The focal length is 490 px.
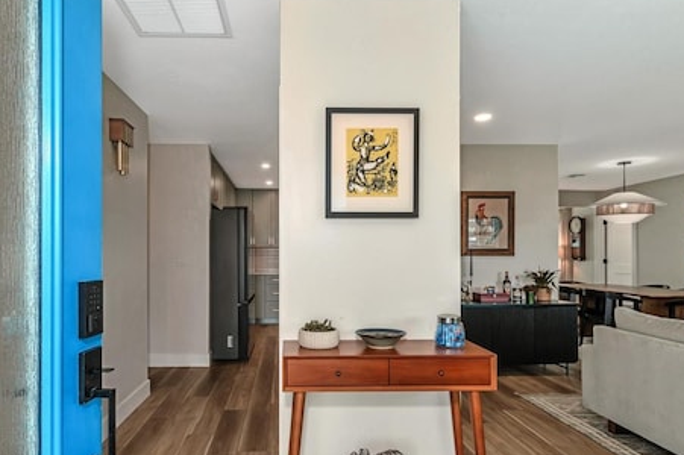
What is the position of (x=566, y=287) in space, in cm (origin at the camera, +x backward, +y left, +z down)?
(-682, -294, 81)

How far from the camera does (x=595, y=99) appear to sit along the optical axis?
4.25 meters

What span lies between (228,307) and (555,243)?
3.83m

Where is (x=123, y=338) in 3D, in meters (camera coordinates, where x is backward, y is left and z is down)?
(-3.46, 1.63, 0.83)

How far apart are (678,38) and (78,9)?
341 centimetres

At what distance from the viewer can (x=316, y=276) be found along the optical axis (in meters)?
2.38

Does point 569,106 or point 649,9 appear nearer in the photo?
point 649,9

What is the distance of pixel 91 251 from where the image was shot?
0.84m

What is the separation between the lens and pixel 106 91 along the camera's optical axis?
3268mm

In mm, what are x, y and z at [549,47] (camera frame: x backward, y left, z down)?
(-3180, -1240, -1082)

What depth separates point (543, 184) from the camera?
593 centimetres

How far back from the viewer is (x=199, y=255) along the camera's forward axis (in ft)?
16.7

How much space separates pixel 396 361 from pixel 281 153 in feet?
3.65

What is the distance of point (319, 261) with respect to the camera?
238 centimetres

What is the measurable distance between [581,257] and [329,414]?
888 cm

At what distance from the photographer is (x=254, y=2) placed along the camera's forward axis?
2.42 m

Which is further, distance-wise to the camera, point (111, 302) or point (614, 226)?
point (614, 226)

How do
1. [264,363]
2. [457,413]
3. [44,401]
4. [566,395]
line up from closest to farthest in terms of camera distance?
[44,401], [457,413], [566,395], [264,363]

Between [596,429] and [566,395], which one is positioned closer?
[596,429]

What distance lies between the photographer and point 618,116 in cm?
474

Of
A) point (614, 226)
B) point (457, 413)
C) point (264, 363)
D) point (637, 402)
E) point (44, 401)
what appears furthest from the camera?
point (614, 226)

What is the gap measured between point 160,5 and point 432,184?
160 centimetres

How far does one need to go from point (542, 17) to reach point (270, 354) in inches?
179
